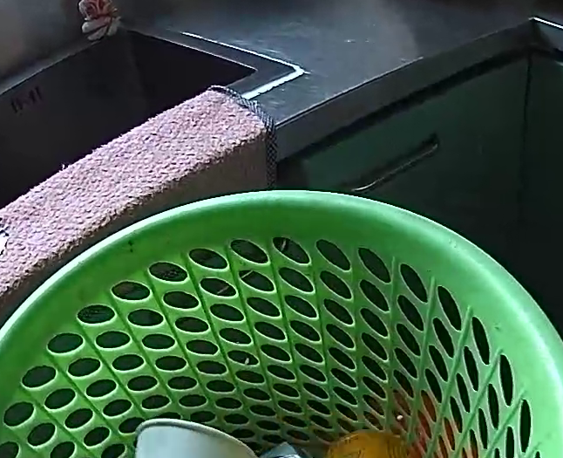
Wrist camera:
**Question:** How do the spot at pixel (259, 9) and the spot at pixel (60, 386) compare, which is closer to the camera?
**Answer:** the spot at pixel (60, 386)

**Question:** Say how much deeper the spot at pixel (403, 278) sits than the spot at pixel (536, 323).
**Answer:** 67mm

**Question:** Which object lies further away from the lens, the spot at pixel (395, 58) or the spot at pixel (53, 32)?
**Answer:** the spot at pixel (53, 32)

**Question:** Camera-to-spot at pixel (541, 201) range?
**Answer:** 658mm

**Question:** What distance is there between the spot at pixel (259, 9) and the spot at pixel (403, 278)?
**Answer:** 507mm

